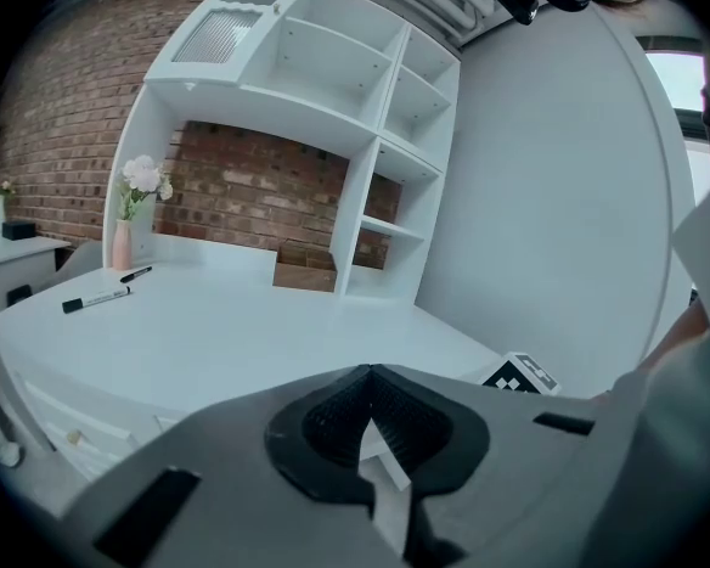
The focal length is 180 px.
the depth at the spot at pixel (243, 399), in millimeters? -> About 66 millimeters from the camera.
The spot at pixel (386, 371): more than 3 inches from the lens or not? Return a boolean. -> True
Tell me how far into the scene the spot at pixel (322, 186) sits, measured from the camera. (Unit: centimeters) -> About 72.3 centimeters from the camera.
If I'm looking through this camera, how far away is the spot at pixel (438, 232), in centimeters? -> Roughly 98.2 centimeters.
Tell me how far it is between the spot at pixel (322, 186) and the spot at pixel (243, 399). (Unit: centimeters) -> My estimate is 81.0 centimeters.
